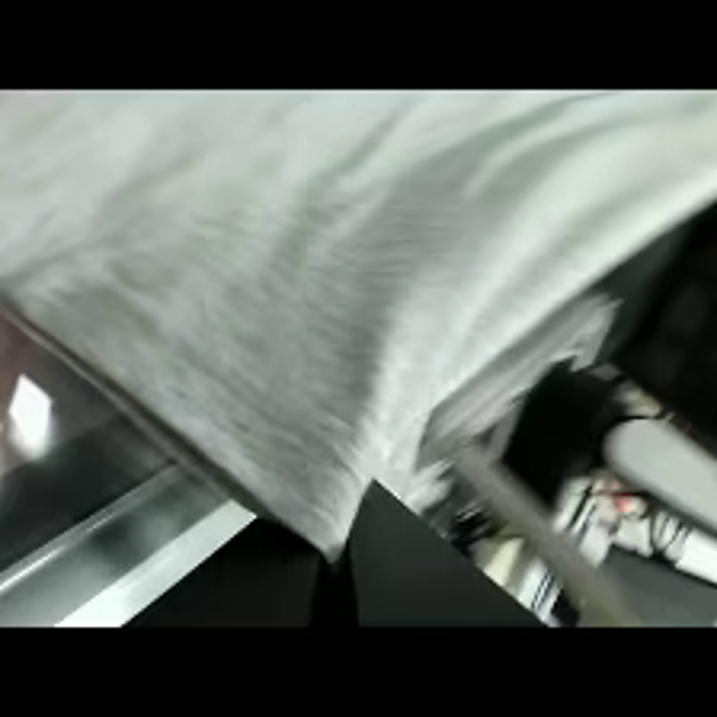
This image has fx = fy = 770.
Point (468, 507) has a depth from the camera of 0.802 meters.
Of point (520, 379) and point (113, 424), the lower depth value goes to point (113, 424).
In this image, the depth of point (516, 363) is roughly 0.702 meters.
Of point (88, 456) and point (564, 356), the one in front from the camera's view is point (88, 456).
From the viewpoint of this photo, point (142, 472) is 0.328 meters away.
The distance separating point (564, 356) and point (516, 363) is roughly 0.108 meters.
